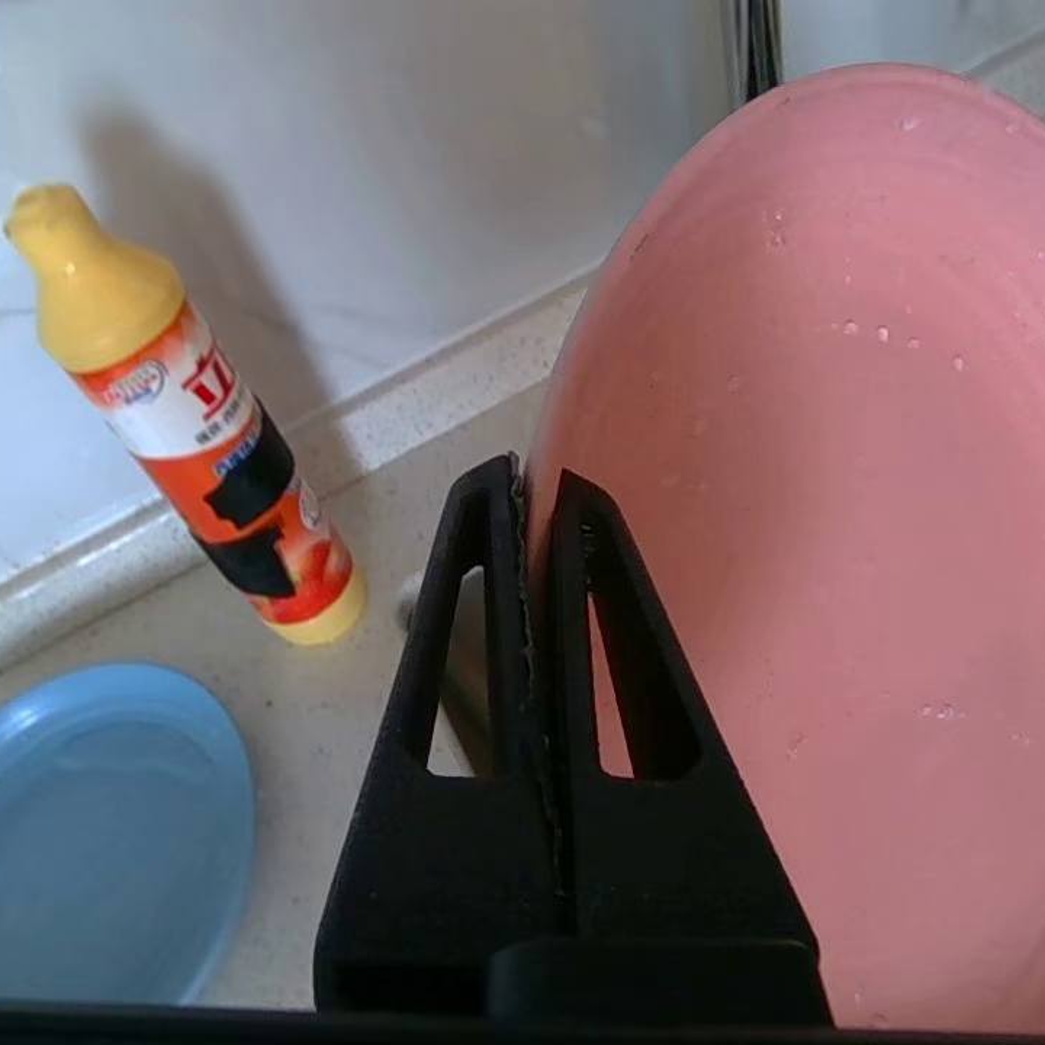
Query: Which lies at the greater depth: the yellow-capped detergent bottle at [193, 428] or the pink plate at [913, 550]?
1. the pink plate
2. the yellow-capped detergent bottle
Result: 2
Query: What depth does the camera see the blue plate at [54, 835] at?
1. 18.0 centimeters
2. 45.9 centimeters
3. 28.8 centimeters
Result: 2
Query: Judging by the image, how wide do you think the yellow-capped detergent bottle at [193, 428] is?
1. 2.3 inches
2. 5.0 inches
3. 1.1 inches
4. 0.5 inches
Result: 1
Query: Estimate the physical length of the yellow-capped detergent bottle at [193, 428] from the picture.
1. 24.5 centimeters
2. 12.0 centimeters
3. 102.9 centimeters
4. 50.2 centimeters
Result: 1
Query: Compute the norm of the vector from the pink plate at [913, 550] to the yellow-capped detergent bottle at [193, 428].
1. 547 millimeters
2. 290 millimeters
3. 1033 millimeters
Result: 2
